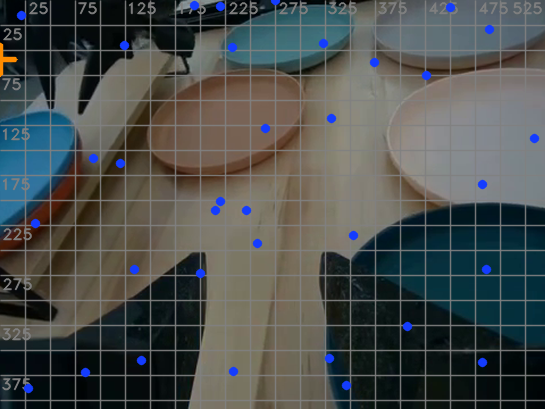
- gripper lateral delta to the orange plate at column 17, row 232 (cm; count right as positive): -18.3
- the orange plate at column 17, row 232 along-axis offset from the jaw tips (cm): 16.8
